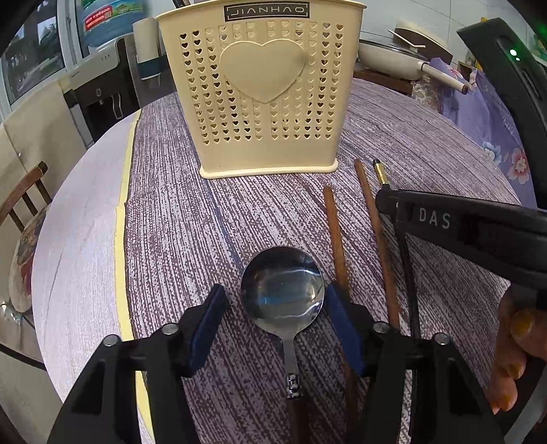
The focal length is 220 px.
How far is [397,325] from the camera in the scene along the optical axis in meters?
0.103

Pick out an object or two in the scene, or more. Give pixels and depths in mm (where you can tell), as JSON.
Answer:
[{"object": "cream perforated utensil holder", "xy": [262, 96], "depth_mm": 137}, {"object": "steel spoon", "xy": [282, 286], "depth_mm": 108}, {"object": "yellow edge strip", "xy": [121, 248], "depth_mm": 147}, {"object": "wooden chair", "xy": [19, 202]}]

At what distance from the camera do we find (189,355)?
59 mm

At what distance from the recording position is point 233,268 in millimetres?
135

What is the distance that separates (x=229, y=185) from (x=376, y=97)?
1.264 feet

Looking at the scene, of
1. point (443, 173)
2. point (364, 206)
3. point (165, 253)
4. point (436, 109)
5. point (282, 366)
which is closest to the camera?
point (282, 366)

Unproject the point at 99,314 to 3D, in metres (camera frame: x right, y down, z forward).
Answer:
(-0.127, 0.066, 0.110)

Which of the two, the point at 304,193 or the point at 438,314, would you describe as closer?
the point at 438,314

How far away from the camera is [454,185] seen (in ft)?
0.609

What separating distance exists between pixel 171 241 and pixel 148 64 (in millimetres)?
716

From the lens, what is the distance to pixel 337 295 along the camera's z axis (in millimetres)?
96

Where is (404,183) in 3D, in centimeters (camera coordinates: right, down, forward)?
(12.9, -3.9, 18.4)

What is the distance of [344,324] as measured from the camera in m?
0.079

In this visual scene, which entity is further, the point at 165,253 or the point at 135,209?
the point at 135,209

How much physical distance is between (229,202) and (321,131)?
3.73 inches

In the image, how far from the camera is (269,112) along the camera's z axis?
0.149 metres

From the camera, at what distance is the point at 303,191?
17.8cm

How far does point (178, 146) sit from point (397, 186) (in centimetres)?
25.1
